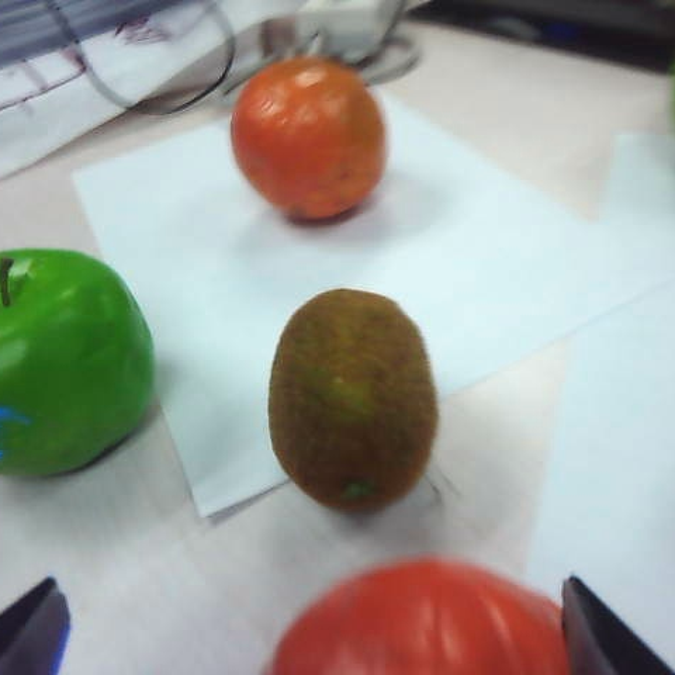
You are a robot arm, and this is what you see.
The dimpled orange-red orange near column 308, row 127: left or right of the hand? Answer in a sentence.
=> In the photo, the dimpled orange-red orange near column 308, row 127 is found to the left of the gripper.
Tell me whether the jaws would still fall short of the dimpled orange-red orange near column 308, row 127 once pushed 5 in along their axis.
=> Yep.
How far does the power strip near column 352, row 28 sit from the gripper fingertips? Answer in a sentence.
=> The power strip near column 352, row 28 is located 43.4 cm from the end effector's fingertips.
